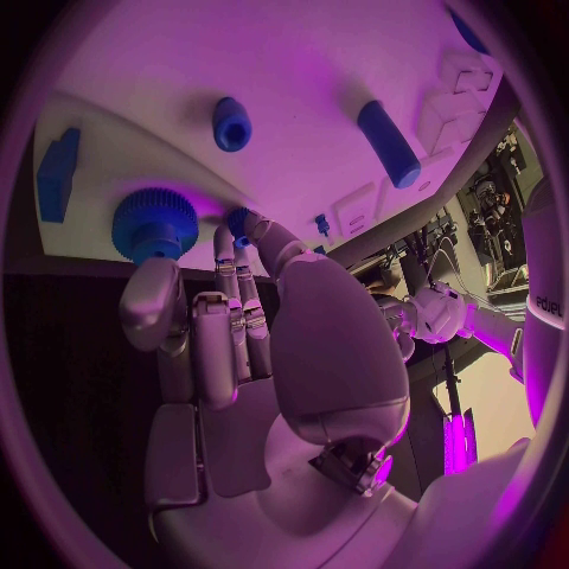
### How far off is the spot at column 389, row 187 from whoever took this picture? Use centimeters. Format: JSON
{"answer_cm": 14.7}

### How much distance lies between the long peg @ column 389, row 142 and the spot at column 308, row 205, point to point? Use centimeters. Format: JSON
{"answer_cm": 10.0}

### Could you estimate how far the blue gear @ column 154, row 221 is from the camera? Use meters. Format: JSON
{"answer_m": 0.076}

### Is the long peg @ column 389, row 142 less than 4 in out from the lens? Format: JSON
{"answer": true}

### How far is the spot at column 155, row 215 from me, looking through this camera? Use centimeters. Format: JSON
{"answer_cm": 7.4}

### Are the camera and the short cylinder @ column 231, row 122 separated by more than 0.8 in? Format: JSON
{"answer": true}

